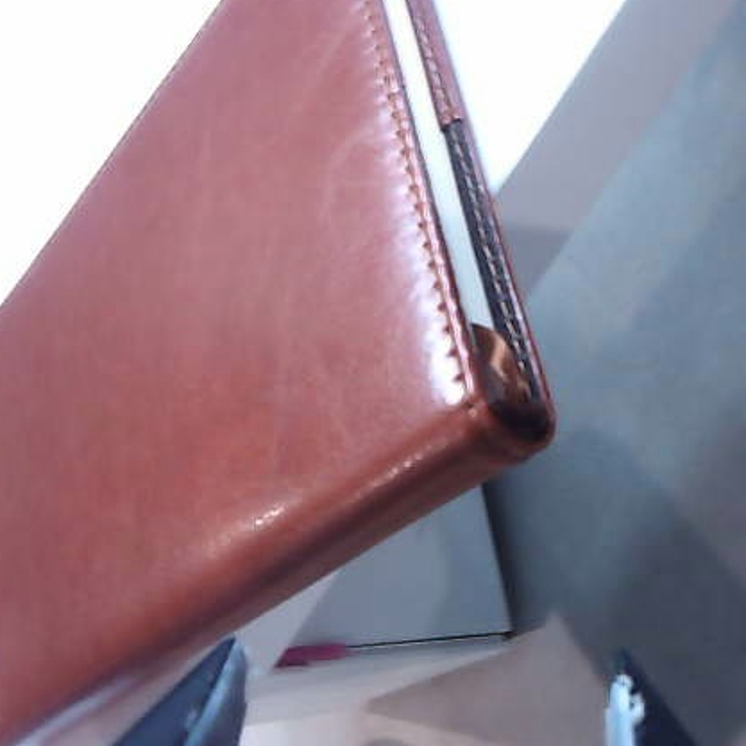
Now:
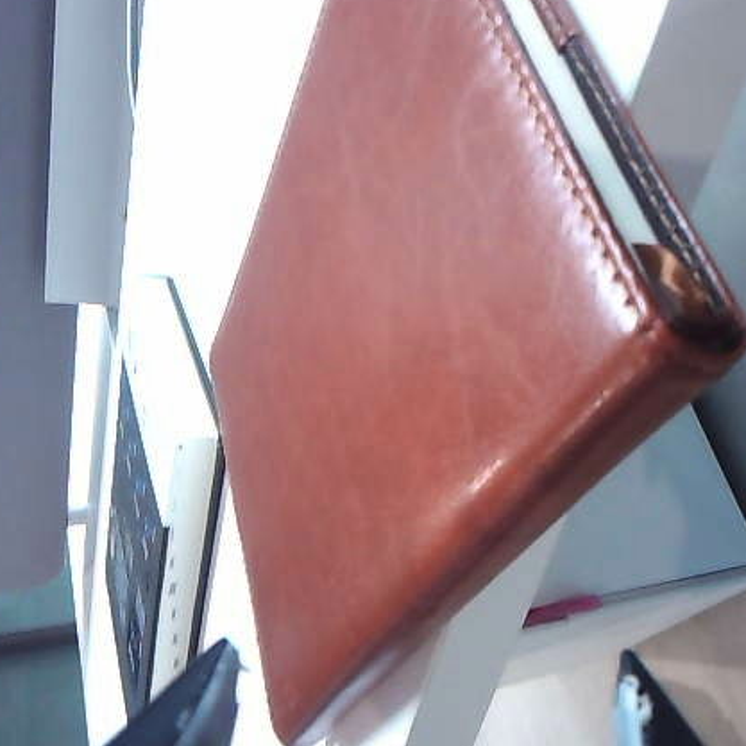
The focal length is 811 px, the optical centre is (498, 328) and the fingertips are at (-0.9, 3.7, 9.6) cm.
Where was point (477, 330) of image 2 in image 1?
[304, 369]
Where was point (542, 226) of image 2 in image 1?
[393, 287]
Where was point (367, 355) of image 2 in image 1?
[178, 366]
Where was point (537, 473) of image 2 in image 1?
[333, 519]
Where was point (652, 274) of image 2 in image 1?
[483, 356]
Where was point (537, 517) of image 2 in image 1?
[323, 561]
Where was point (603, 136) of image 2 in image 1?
[465, 218]
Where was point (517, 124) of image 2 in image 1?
[391, 187]
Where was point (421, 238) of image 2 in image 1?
[266, 265]
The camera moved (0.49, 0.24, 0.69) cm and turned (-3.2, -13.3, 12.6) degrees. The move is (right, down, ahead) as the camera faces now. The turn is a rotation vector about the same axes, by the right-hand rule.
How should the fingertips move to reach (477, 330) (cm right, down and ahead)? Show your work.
Match in image 1: (304, 369)
Lens distortion: small
Without the rotation = (304, 369) rotated by (3.2, 13.3, -12.6) degrees = (503, 343)
Disparity in x = 503 - 477 = 26 px
Pixels from centre = 503 - 498 = 5 px
Depth = (focal length · move right - pixels from centre · move ahead) / disparity = (811 · 0.49 - 5 · 0.69) / 26 = (397.39 - 3.45) / 26 = 393.94 / 26 = 15.2 cm
Right of the camera = (x - centre x) · depth / focal length = (477 - 498) · 15.2 / 811 = -0.4 cm
Down from the camera = (y - centre y) · depth / focal length = (330 - 328) · 15.2 / 811 = 0.0 cm
From the fingertips = (right, down, depth) - fingertips = (-0.4, 0.0, 15.2) - (-0.9, 3.7, 9.6) = (0.5, -3.7, 5.6) cm
Would closing now pinch that exact spot? no
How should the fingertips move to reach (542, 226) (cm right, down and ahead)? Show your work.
Match in image 1: (393, 287)
Lens distortion: small
Without the rotation = (393, 287) rotated by (3.2, 13.3, -12.6) degrees = (569, 245)
Disparity in x = 569 - 542 = 27 px
Pixels from centre = 569 - 498 = 71 px
Depth = (focal length · move right - pixels from centre · move ahead) / disparity = (811 · 0.49 - 71 · 0.69) / 27 = (397.39 - 48.99) / 27 = 348.4 / 27 = 12.9 cm
Right of the camera = (x - centre x) · depth / focal length = (542 - 498) · 12.9 / 811 = 0.7 cm
Down from the camera = (y - centre y) · depth / focal length = (226 - 328) · 12.9 / 811 = -1.6 cm
From the fingertips = (right, down, depth) - fingertips = (0.7, -1.6, 12.9) - (-0.9, 3.7, 9.6) = (1.6, -5.3, 3.3) cm
Would closing now pinch that exact spot? no
